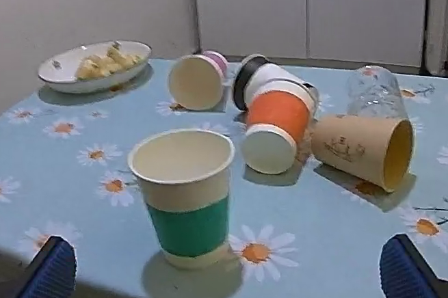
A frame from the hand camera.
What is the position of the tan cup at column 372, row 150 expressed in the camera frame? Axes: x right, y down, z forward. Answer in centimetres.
[13.1, 1.7, 35.8]
